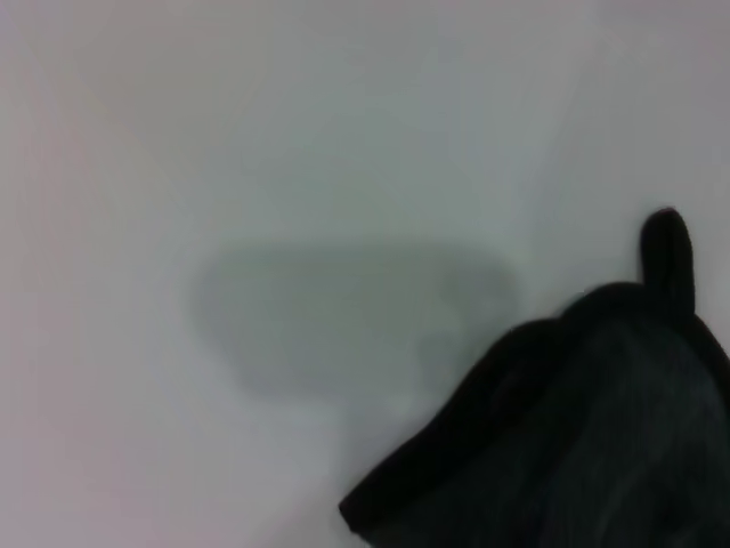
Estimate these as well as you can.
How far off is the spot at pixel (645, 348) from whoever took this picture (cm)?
Roughly 20.0 centimeters

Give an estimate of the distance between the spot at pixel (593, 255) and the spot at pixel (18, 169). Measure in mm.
Roughly 198 millimeters

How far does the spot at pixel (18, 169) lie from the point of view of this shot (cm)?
Roughly 24.8 centimeters

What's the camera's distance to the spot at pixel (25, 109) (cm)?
Roughly 25.2 centimeters

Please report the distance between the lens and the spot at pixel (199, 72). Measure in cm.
Roughly 24.7 centimeters

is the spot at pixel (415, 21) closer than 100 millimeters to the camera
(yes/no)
No

